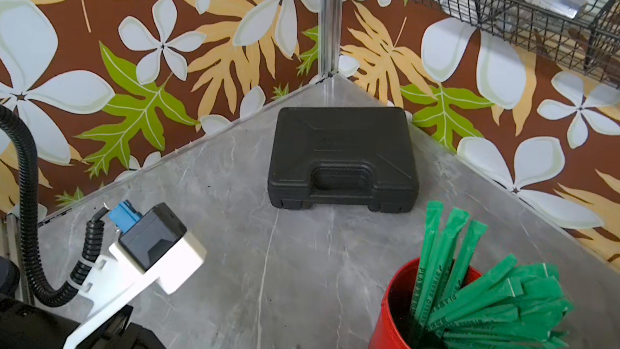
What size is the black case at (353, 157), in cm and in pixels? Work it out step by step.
True span ≈ 22.7 cm
Edges: (271, 155), (414, 160)
Apparent span = √((414 − 271)² + (160 − 155)²) = 143 px
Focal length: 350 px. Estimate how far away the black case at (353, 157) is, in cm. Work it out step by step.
Depth = focal length × true span ÷ apparent span = 350 × 22.7 ÷ 143 = 55.6 cm
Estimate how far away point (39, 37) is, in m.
0.498
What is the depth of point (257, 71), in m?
0.762
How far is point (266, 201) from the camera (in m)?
0.598
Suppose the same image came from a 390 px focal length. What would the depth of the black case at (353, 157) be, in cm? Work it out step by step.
Depth = focal length × true span ÷ apparent span = 390 × 22.7 ÷ 143 = 61.9 cm
